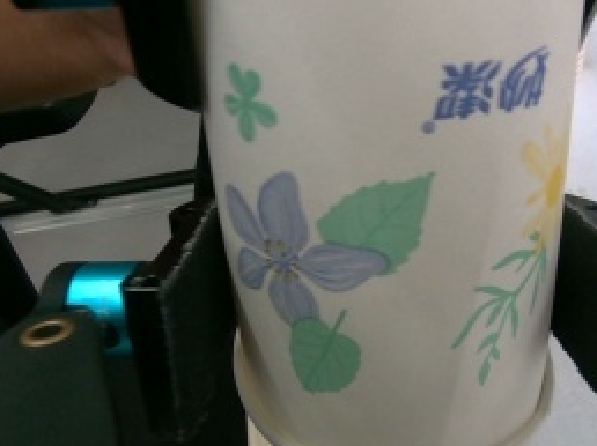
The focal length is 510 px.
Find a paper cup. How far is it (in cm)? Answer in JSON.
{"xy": [389, 109], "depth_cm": 6.2}
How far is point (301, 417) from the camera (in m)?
0.089
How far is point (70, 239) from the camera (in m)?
1.365
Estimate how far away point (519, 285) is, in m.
0.079
